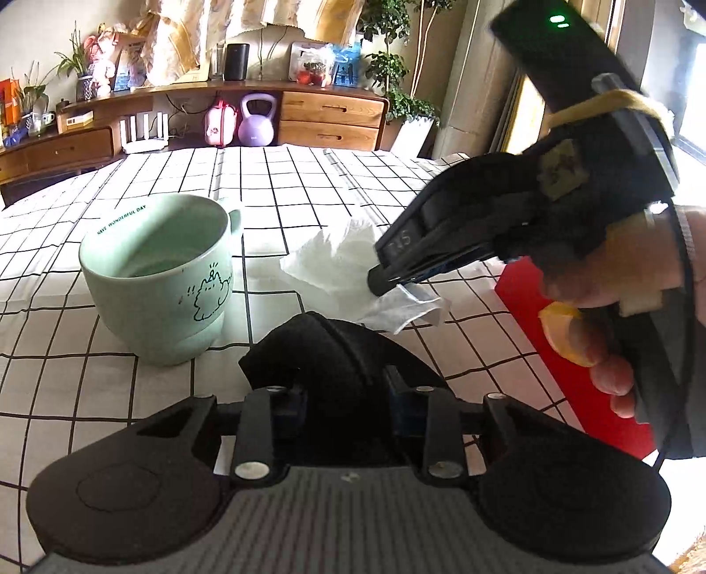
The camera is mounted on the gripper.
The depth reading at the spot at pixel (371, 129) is 152.3 centimeters.
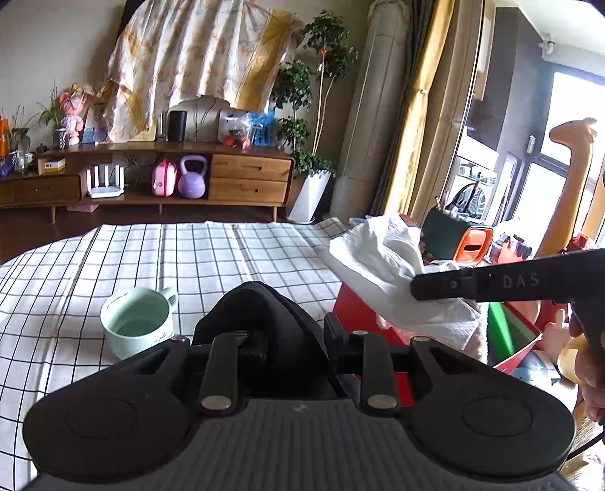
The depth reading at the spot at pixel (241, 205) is 193.3 centimeters.
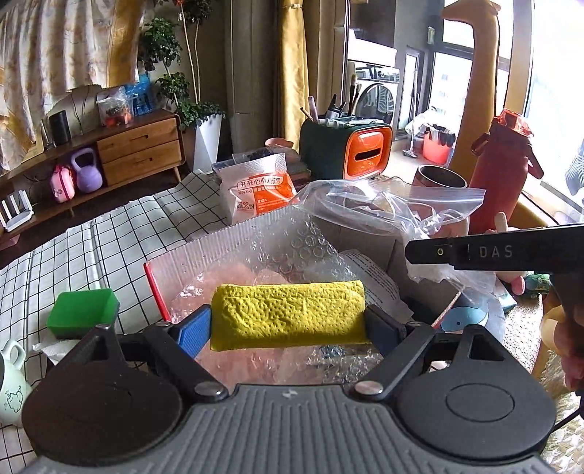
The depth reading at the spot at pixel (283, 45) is 129.3 centimeters.
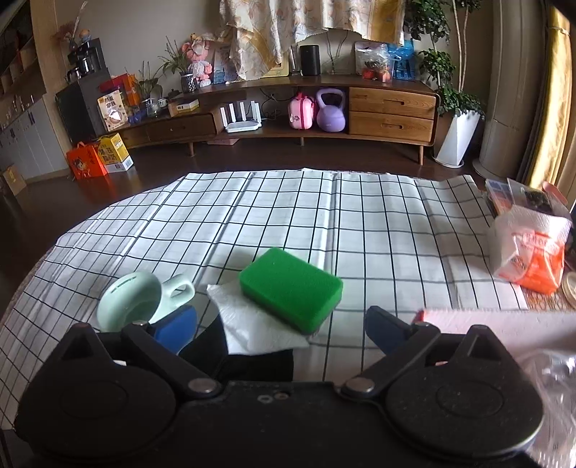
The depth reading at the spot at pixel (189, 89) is 155.7 centimeters.
